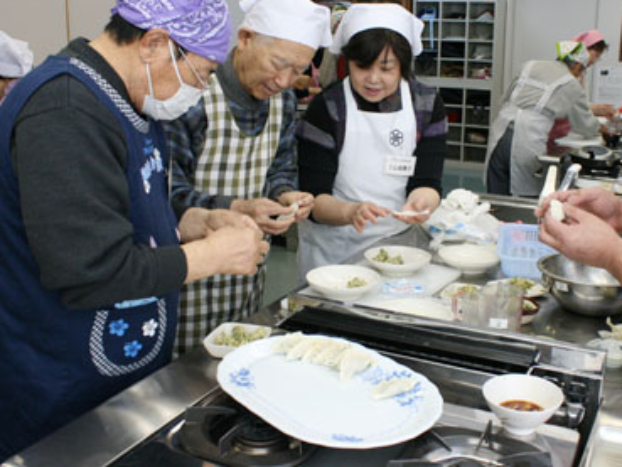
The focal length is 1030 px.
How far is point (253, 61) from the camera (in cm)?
243.4
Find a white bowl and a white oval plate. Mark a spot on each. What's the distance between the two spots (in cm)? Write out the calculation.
White bowl: at (521, 393), depth ≈ 168.0 cm
White oval plate: at (327, 398), depth ≈ 164.6 cm
Offset in the image plane ≈ 31.5 cm
Depth offset = 168.0 − 164.6 = 3.4 cm
Distance = √(offset in the image plane² + depth offset²) = √(31.5² + 3.4²) = 31.7 cm
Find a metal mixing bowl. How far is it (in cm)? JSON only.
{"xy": [582, 287], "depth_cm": 215.6}
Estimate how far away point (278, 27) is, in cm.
240.8
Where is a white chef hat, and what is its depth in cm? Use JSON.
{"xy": [287, 17], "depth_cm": 240.5}
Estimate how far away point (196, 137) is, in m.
2.452
